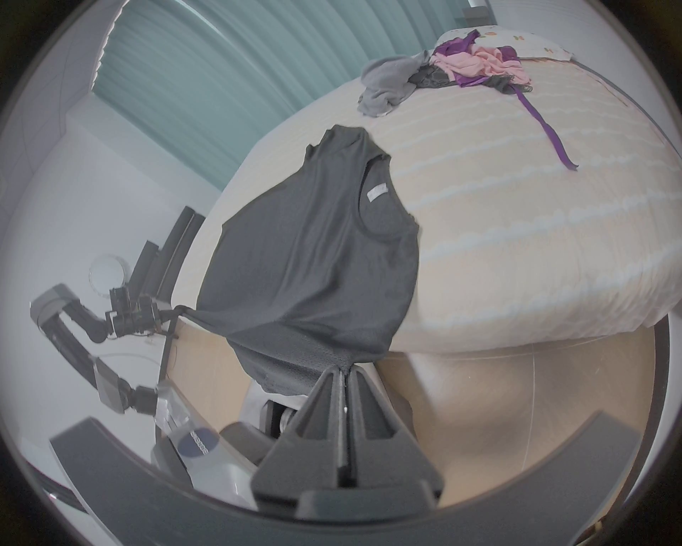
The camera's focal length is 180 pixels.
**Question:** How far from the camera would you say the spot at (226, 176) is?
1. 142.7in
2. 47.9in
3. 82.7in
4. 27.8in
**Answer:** 3. 82.7in

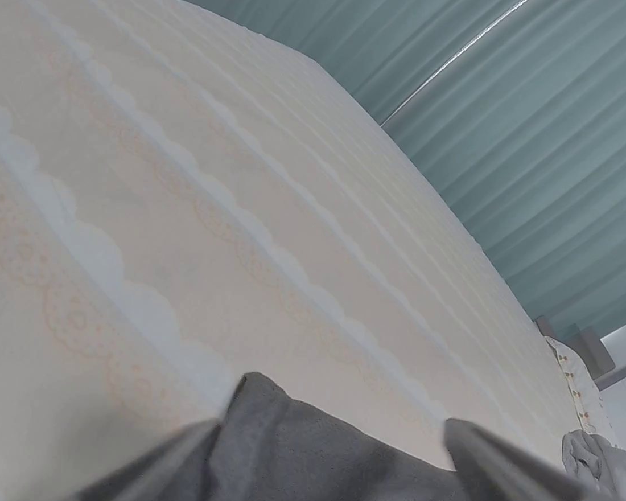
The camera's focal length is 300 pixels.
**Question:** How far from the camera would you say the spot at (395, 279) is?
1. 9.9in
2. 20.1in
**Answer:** 1. 9.9in

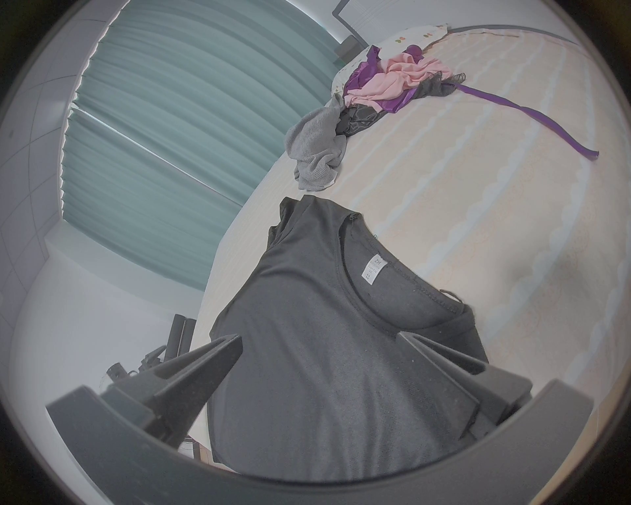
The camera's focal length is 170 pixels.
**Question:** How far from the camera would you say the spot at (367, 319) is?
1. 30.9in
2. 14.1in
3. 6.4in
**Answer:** 3. 6.4in

